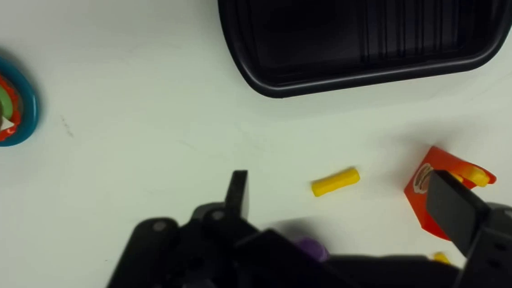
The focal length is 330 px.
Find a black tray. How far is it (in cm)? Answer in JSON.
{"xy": [306, 27], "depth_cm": 31.8}
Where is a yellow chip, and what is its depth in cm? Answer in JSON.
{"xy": [335, 182], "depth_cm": 36.5}
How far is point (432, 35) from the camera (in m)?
0.322
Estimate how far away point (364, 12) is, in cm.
31.5
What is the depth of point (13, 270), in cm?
41.0
